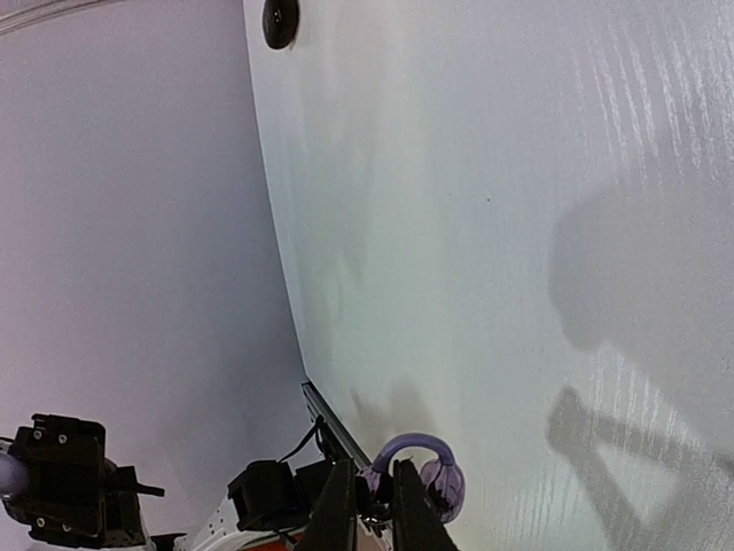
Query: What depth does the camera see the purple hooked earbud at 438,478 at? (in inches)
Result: 3.7
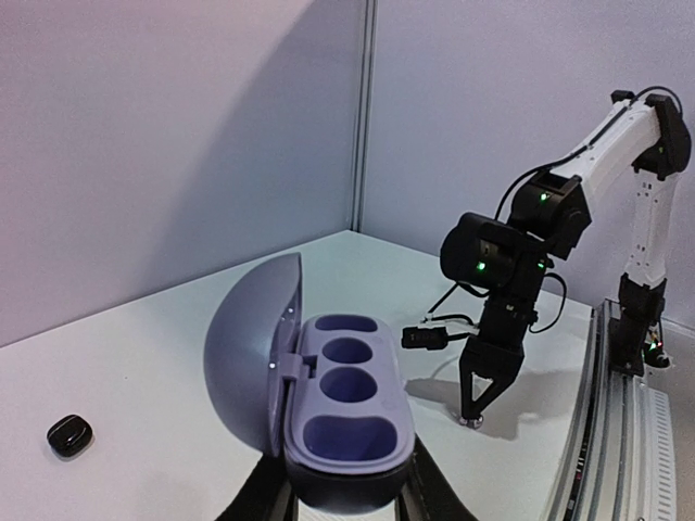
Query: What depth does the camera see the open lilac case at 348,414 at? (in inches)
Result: 2.8
